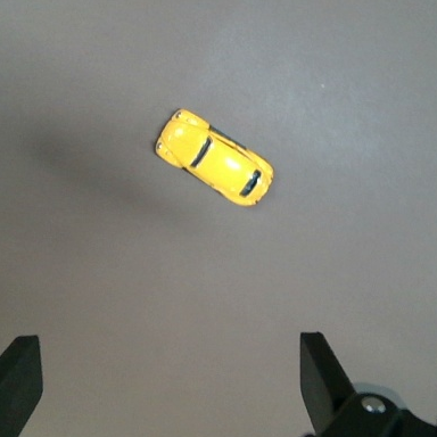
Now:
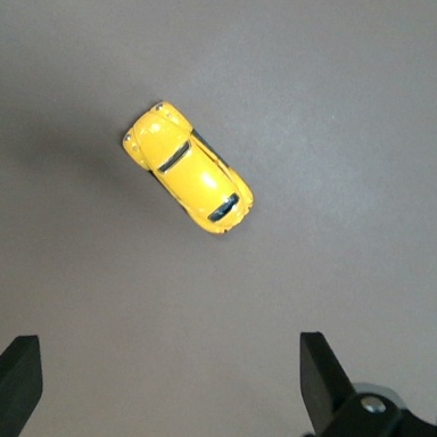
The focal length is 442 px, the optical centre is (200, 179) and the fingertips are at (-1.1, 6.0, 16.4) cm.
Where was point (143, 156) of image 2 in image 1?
[176, 157]
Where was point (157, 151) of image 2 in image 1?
[186, 151]
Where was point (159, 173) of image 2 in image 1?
[192, 168]
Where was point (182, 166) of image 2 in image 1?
[209, 158]
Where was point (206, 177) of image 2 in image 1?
[230, 162]
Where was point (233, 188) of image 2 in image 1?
[254, 165]
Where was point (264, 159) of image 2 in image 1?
[274, 135]
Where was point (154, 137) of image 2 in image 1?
[180, 140]
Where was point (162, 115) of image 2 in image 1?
[182, 121]
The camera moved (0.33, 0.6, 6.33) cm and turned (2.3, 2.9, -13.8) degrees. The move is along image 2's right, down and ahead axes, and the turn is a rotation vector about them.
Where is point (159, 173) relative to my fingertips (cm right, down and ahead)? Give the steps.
Same point in image 1: (192, 168)
Lens distortion: small, but the shift is too small to rely on once the turn is undone
Depth ≈ 30.5 cm
Right of the camera = (x - centre x) × depth / focal length = (159 - 200) × 30.5 / 442 = -2.8 cm
Down from the camera = (y - centre y) × depth / focal length = (173 - 179) × 30.5 / 442 = -0.4 cm
Offset = (right, down, depth) - fingertips = (-2.8, -0.4, 30.5) - (-1.1, 6.0, 16.4) = (-1.7, -6.4, 14.1) cm
Would closing now pinch that exact spot? no
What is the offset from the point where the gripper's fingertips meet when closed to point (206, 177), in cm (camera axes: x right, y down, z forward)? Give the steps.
Same point in image 1: (230, 162)
Lens distortion: small
With the camera's turn undone = (230, 162) rotated by (-2.3, -2.9, 13.8) degrees = (209, 185)
Disparity in y = 185 - 177 = 8 px, too small to triangulate
Depth ≈ 29.9 cm
Right of the camera = (x - centre x) × depth / focal length = (206 - 200) × 29.9 / 442 = 0.4 cm
Down from the camera = (y - centre y) × depth / focal length = (177 - 179) × 29.9 / 442 = -0.1 cm
Offset = (right, down, depth) - fingertips = (0.4, -0.1, 29.9) - (-1.1, 6.0, 16.4) = (1.5, -6.1, 13.5) cm
Would closing now pinch that exact spot? no
